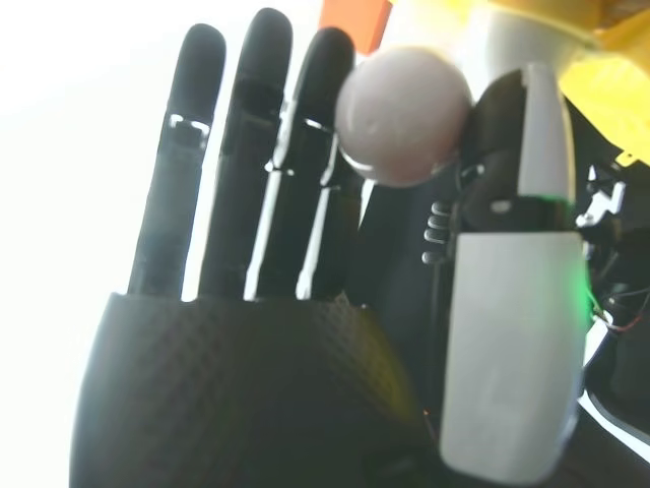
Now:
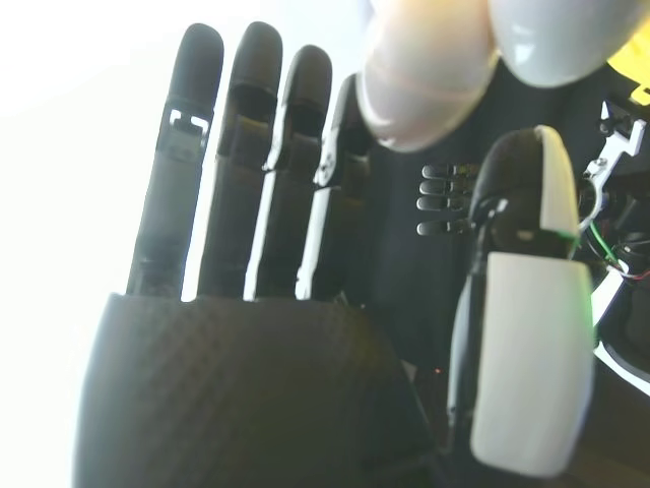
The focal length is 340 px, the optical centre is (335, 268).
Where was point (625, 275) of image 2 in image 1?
[609, 325]
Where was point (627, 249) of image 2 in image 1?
[611, 301]
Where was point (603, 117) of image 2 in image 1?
[591, 178]
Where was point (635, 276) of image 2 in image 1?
[619, 327]
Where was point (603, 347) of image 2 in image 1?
[588, 396]
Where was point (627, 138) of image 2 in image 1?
[609, 197]
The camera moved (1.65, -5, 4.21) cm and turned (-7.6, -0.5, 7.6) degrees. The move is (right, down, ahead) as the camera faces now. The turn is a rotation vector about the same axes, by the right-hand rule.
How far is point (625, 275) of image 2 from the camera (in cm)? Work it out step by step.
Same point in image 1: (609, 325)
Lens distortion: too large to triangulate
Estimated depth ≈ 53.5 cm
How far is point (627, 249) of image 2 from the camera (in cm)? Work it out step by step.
Same point in image 1: (611, 301)
Lens distortion: too large to triangulate
Estimated depth ≈ 51.0 cm
